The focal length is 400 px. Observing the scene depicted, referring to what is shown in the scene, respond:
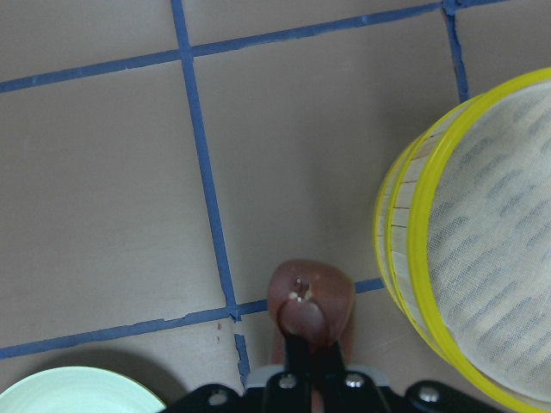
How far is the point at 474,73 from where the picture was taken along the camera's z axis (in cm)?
36.8

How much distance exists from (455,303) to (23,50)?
16.73 inches

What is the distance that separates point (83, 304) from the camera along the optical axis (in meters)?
0.365

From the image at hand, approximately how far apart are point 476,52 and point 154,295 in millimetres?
372

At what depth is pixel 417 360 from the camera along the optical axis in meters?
0.365

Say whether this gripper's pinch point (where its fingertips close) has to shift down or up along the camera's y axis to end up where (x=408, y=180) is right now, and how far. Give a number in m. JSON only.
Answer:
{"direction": "up", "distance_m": 0.076}

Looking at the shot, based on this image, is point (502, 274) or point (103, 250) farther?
point (103, 250)

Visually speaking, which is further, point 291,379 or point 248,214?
point 248,214

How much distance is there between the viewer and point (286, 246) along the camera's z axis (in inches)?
14.42

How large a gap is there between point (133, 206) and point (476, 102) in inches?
11.35

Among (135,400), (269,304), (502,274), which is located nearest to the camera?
(269,304)

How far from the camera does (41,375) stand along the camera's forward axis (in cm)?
33.8

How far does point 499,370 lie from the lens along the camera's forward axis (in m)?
0.261

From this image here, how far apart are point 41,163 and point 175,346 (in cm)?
20.8

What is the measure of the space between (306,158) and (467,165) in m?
0.140

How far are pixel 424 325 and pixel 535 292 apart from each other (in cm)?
9.0

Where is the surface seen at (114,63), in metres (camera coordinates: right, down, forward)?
(-0.150, -0.133, 0.367)

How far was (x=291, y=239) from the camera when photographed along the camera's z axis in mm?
366

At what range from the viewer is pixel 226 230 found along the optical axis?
0.366m

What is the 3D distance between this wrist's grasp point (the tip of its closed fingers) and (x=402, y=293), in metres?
0.142

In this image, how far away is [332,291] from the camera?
0.503 ft

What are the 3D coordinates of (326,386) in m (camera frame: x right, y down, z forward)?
(0.015, 0.054, 0.121)

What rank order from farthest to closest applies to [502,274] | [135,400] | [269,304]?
1. [135,400]
2. [502,274]
3. [269,304]

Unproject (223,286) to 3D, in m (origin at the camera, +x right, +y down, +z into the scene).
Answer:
(-0.050, 0.071, 0.366)

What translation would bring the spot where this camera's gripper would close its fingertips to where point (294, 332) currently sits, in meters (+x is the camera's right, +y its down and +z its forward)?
(-0.006, -0.010, -0.010)

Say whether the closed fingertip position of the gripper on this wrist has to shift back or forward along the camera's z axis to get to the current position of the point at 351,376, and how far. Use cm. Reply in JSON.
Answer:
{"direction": "back", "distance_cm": 4.5}
